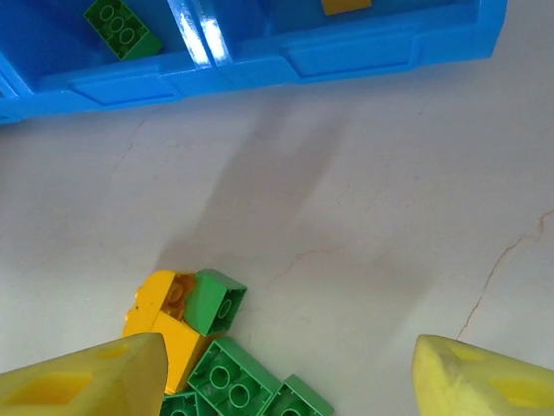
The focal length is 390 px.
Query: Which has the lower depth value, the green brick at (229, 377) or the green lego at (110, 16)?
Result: green brick
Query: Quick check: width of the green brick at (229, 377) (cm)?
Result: 4.7
